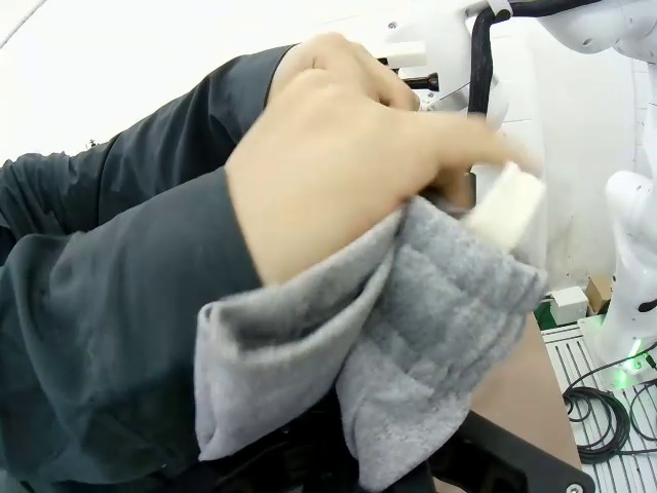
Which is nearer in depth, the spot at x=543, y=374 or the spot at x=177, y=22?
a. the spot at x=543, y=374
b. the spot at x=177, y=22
a. the spot at x=543, y=374
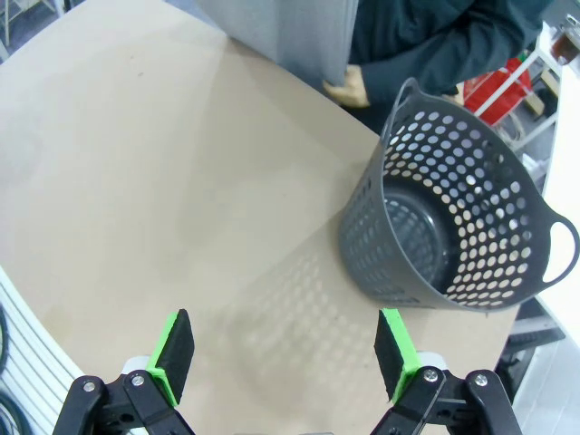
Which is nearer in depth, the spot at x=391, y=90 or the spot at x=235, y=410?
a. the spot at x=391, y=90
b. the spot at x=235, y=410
b. the spot at x=235, y=410
